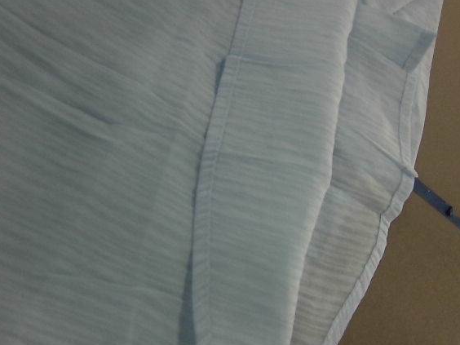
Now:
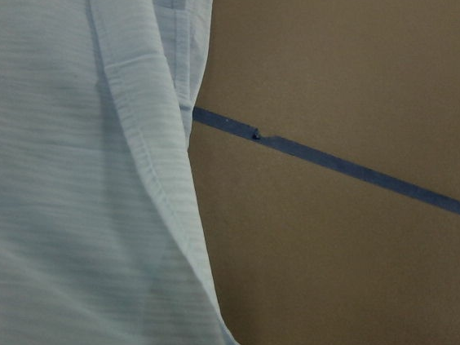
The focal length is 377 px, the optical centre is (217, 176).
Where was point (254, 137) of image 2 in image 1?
[446, 213]
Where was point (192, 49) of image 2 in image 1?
[414, 113]
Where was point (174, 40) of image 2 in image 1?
[401, 100]
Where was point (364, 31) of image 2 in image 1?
out of view
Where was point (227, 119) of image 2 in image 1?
[429, 190]
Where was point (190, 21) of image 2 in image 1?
[414, 85]
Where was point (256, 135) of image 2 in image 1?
[450, 212]
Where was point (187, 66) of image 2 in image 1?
[409, 130]
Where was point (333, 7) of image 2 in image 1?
out of view
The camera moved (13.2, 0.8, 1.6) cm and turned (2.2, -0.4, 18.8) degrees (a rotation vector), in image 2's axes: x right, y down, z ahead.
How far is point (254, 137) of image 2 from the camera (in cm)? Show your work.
Same point in image 1: (446, 213)
Lens distortion: small
Corrected for the turn = (446, 213) rotated by (-2.2, 0.4, -18.8) degrees = (452, 151)
Parallax in x = 452 − 254 = 198 px
Pixels from centre = 452 − 217 = 235 px
Depth = (focal length × move right − pixels from centre × move ahead) ÷ parallax = (377 × 13.2 − 235 × 1.6) ÷ 198 = (4976.4 − 376) ÷ 198 = 4600.4 ÷ 198 = 23.2 cm
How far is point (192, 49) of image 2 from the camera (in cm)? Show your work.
Same point in image 1: (414, 113)
Lens distortion: small
Corrected for the turn = (414, 113) rotated by (-2.2, 0.4, -18.8) degrees = (387, 67)
Parallax in x = 387 − 192 = 195 px
Pixels from centre = 387 − 217 = 170 px
Depth = (focal length × move right − pixels from centre × move ahead) ÷ parallax = (377 × 13.2 − 170 × 1.6) ÷ 195 = (4976.4 − 272) ÷ 195 = 4704.4 ÷ 195 = 24.1 cm
